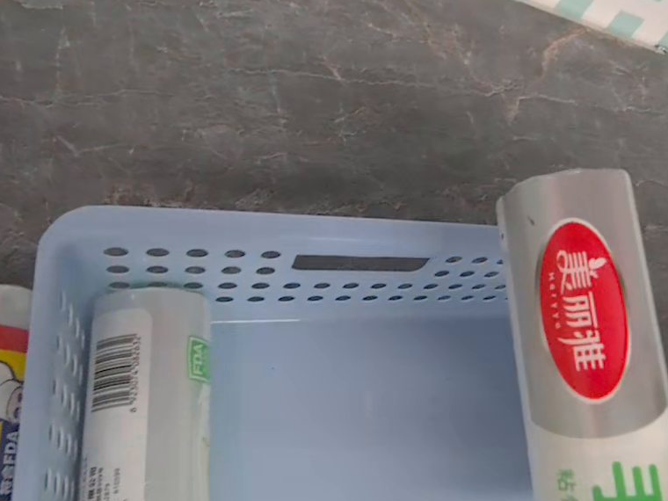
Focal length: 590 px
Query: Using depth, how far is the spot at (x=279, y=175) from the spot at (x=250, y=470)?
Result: around 0.156 m
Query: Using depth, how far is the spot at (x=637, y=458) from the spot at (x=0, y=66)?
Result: around 0.349 m
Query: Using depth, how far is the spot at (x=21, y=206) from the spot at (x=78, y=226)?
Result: around 0.102 m
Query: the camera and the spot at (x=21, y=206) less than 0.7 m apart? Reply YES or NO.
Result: YES
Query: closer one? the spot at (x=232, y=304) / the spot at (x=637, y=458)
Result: the spot at (x=637, y=458)
